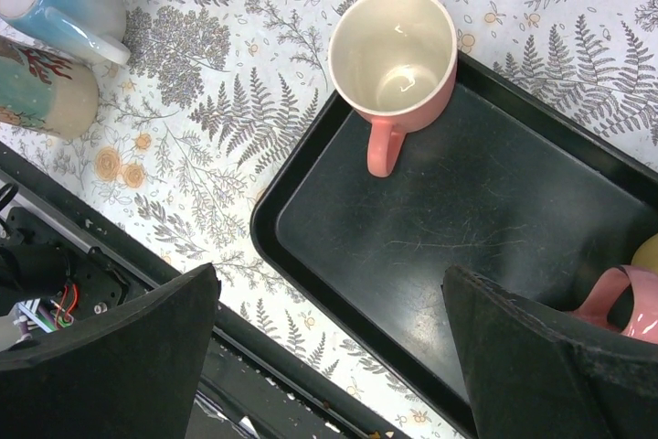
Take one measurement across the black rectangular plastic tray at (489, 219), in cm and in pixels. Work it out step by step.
Real span ≈ 23.8 cm
Edges: (359, 342), (559, 115)
Span in pixels = √((559 − 359)² + (342 − 115)²) = 303 px
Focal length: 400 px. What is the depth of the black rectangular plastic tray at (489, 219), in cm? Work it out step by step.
Depth = focal length × real span ÷ span in pixels = 400 × 23.8 ÷ 303 = 31.4 cm
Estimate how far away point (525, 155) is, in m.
0.319
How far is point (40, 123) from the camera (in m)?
0.416
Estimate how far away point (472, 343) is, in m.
0.119
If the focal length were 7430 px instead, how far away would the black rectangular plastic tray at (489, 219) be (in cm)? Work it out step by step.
Depth = focal length × real span ÷ span in pixels = 7430 × 23.8 ÷ 303 = 583.6 cm
